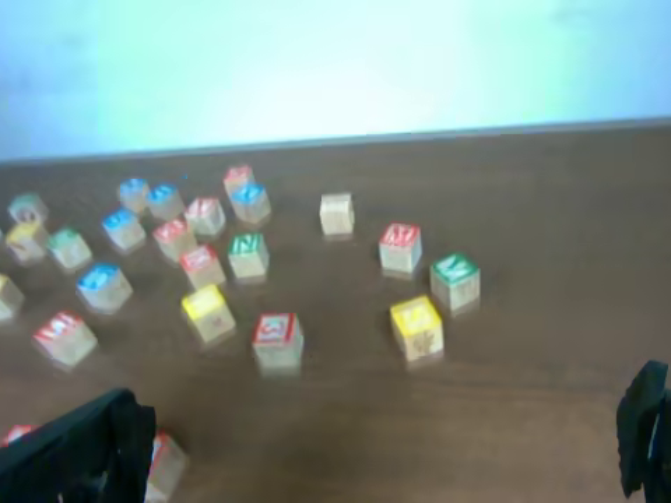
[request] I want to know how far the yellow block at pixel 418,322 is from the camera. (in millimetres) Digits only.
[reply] 334
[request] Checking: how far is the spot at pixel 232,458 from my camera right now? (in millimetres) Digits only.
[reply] 311
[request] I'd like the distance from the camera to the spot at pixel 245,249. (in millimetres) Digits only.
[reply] 444
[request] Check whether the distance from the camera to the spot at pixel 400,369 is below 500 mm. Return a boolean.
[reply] true
